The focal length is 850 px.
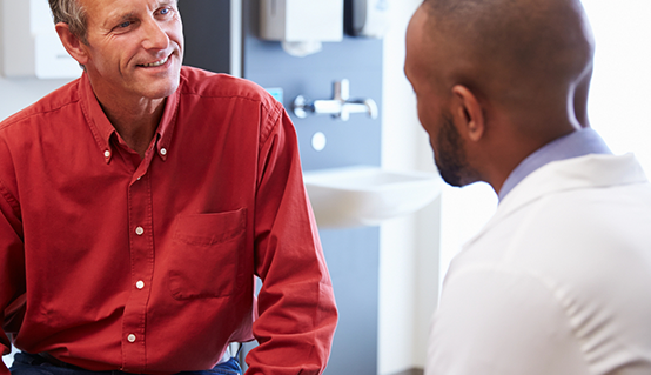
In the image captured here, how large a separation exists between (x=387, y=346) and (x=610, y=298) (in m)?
2.58

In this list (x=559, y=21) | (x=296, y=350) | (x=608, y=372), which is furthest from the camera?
(x=296, y=350)

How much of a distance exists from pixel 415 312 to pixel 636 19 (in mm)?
1366

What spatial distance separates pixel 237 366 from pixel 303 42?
1404mm

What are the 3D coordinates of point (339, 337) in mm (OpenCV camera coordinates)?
(48, 533, 3007)

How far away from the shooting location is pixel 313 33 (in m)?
2.66

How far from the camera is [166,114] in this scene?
1405 millimetres

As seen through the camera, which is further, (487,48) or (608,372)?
(487,48)

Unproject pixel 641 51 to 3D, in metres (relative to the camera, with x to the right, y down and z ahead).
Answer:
(0.97, -0.42, 2.60)

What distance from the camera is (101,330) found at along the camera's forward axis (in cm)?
139

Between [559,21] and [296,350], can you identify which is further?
[296,350]

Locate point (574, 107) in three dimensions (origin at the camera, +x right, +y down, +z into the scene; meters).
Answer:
(0.25, -0.08, 0.86)

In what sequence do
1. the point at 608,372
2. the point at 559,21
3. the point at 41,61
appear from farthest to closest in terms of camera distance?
1. the point at 41,61
2. the point at 559,21
3. the point at 608,372

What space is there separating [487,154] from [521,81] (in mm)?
89

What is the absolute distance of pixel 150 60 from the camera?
53.3 inches

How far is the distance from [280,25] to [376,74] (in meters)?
0.54

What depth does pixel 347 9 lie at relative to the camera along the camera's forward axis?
2.86 meters

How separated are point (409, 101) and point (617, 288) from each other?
253 centimetres

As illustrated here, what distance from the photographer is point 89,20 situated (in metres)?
1.37

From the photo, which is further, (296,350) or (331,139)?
(331,139)

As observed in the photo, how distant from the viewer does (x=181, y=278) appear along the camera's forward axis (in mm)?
1379

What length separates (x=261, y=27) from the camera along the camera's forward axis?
8.73 ft

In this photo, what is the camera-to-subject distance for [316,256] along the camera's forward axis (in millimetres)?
1400
